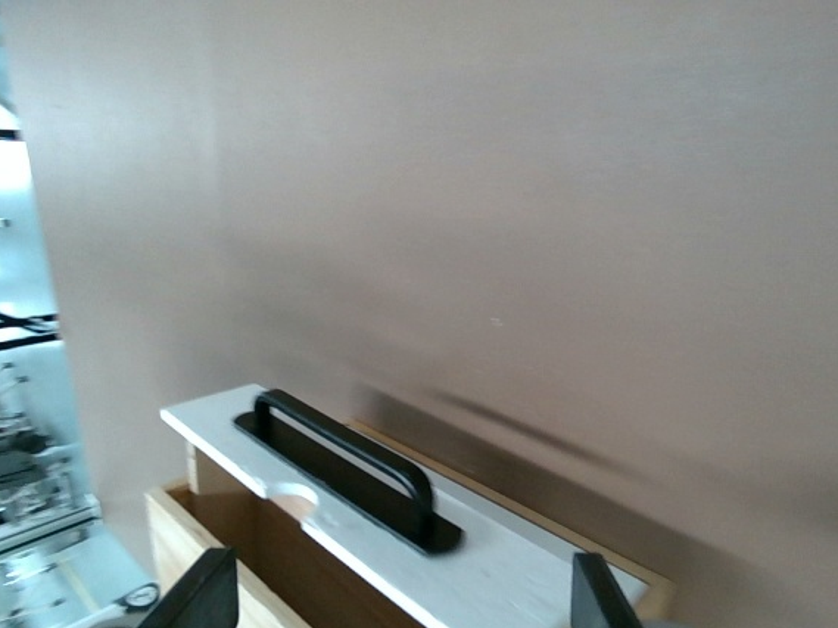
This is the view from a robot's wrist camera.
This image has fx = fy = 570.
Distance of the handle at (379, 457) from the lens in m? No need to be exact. approx. 0.32m
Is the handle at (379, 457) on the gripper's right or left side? left
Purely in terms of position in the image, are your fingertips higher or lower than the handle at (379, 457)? lower
